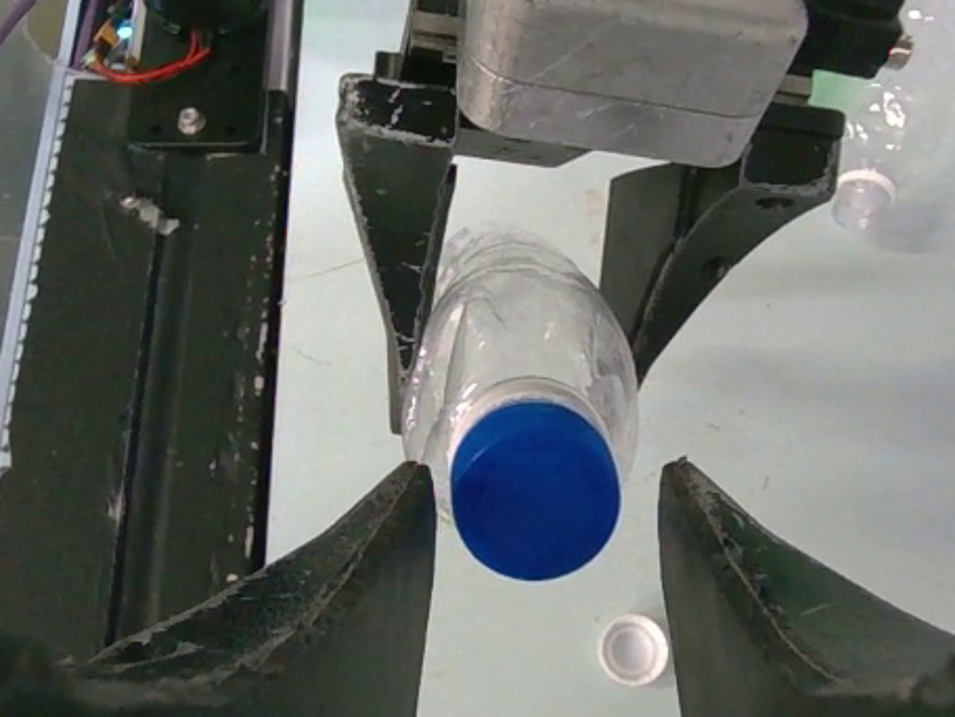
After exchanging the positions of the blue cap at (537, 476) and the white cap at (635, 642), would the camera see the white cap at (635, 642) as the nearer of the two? Yes
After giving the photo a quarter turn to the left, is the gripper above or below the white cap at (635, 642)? Below
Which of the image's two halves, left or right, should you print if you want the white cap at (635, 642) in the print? Right
